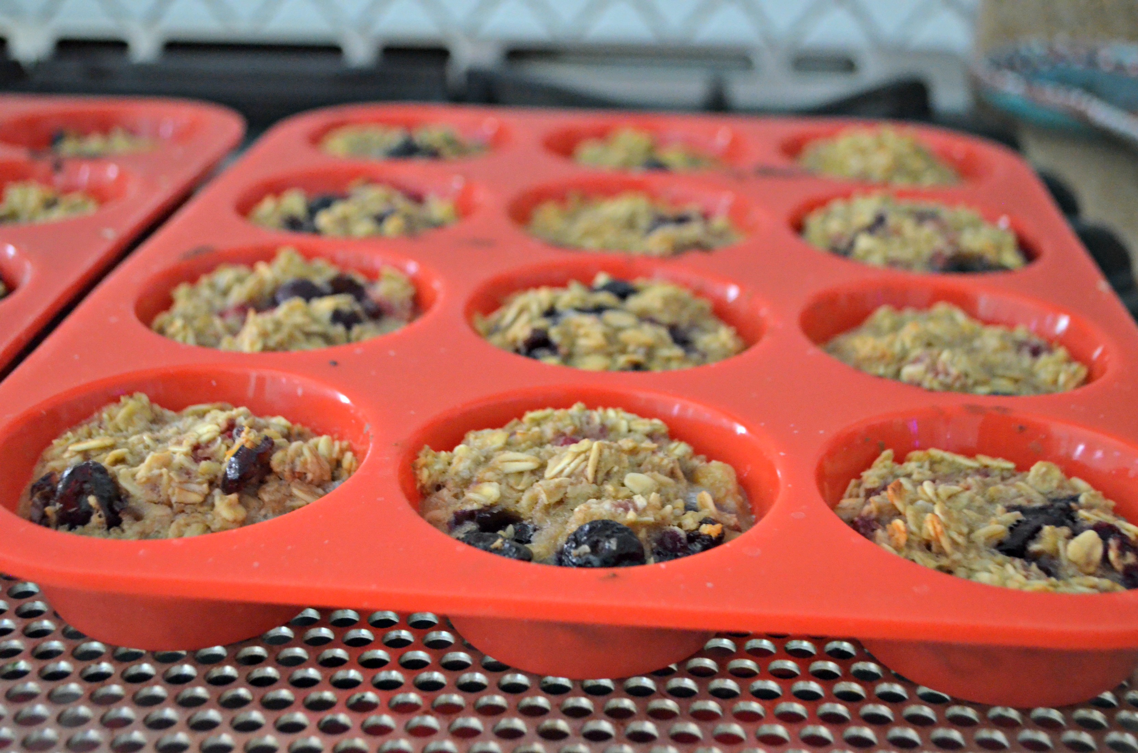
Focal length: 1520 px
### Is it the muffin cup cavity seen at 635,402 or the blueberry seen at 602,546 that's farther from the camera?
the muffin cup cavity

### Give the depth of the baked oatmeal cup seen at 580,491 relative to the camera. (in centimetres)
29.0 centimetres

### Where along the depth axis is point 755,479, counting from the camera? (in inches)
11.6 inches

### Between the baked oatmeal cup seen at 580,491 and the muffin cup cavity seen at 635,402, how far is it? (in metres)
0.031 metres

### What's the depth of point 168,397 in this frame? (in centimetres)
31.5 centimetres

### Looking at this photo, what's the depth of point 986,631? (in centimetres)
24.6 centimetres

